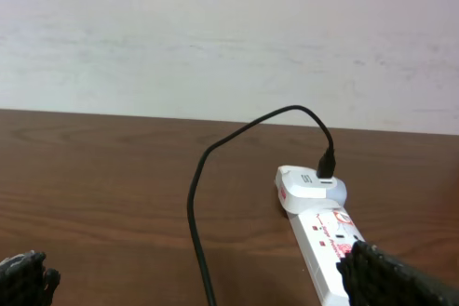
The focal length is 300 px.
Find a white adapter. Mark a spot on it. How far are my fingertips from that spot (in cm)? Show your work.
Where the fingertips would meet: at (185, 276), depth ≈ 9.5 cm
White adapter: at (312, 196), depth ≈ 34.9 cm
Forward = object depth − fingertip depth = 34.9 − 9.5 = 25.4 cm
Right of the fingertips ≈ 14.6 cm
Down from the fingertips ≈ 0.1 cm
Distance = √(forward² + right² + down²) = √(25.4² + 14.6² + 0.1²) = 29.3 cm
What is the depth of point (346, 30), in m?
0.520
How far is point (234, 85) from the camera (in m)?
0.577
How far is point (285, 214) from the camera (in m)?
0.373
